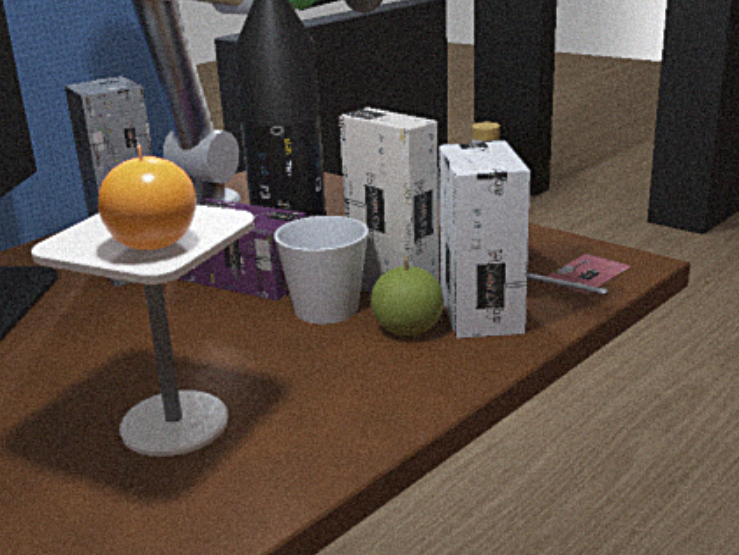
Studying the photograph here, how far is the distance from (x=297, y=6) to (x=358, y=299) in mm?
511

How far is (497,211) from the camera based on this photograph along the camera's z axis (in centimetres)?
75.7

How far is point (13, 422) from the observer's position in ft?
2.305

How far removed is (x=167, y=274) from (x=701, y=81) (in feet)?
8.293

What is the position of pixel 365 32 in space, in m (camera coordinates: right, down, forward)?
(-0.010, -0.667, 2.372)

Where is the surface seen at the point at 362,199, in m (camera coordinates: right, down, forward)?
(-0.007, -0.077, 0.861)

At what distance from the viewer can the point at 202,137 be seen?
1.039 meters

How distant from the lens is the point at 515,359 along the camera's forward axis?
0.767m

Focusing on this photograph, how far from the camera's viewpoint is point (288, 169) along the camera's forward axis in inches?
37.31

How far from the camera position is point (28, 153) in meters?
1.065

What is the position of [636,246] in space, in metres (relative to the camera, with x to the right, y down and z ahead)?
(0.844, -0.098, 2.834)

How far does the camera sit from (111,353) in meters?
0.803

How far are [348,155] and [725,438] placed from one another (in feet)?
4.470

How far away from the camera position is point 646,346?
2250 mm

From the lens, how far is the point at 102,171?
889 mm
